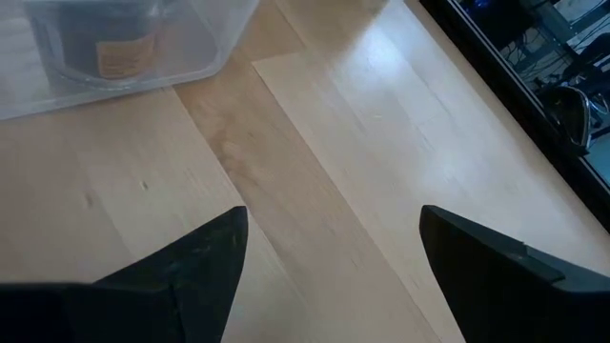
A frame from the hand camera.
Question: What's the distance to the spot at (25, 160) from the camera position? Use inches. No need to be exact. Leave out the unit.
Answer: 4

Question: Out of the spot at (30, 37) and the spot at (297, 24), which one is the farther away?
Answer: spot at (297, 24)

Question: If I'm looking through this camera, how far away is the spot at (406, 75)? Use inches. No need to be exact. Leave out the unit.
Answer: 10

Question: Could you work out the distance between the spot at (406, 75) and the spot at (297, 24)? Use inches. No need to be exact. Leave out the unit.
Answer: 4

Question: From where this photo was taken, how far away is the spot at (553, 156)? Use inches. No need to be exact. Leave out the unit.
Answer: 11

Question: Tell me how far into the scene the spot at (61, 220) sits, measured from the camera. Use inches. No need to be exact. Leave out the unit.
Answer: 4

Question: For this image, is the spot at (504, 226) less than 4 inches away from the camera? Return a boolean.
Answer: False

